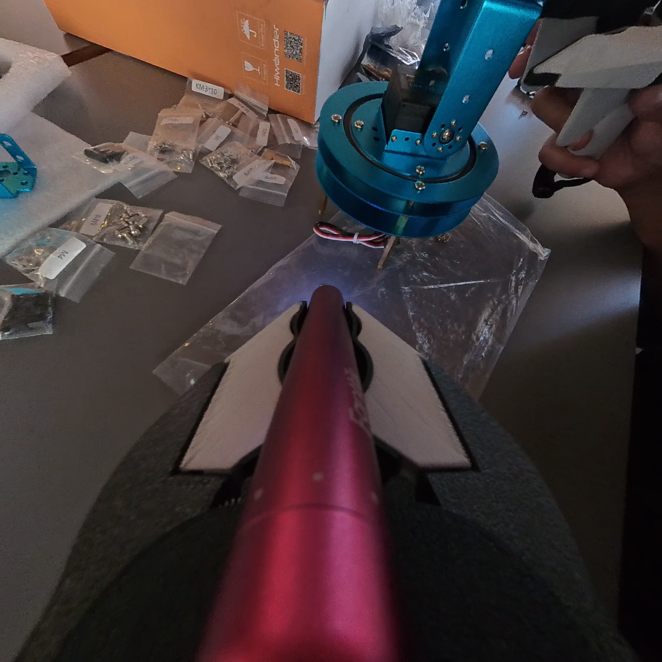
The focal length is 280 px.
**Question:** What distance is the surface at (191,146) from the camera at in inches?
**Answer:** 9.7 inches

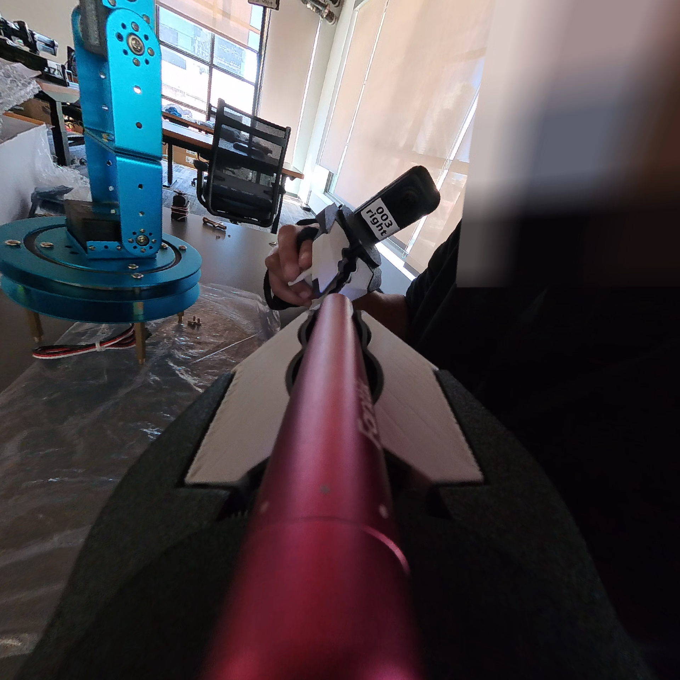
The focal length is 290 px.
**Question:** What distance is the surface at (69,524) from the camera at in inches?
**Answer:** 5.4 inches

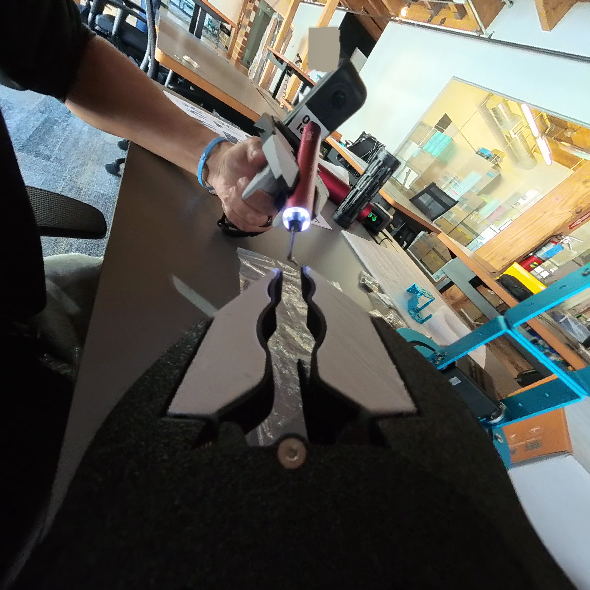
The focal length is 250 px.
**Question:** What distance is the surface at (1,411) from the camera at in inches?
**Answer:** 6.1 inches

